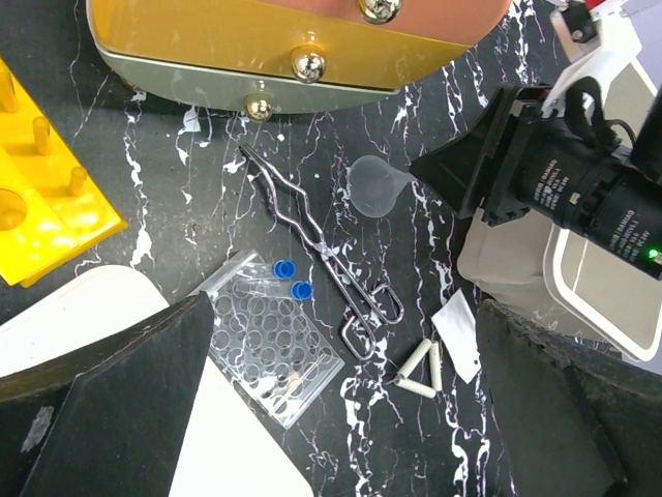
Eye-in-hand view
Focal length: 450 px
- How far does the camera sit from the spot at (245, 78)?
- 30.1 centimetres
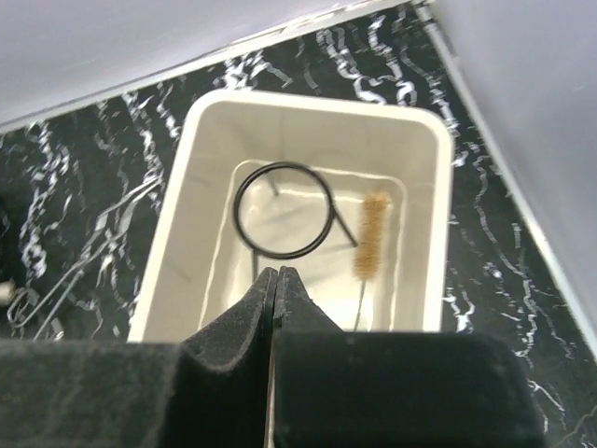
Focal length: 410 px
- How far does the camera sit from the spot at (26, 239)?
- 47.0 centimetres
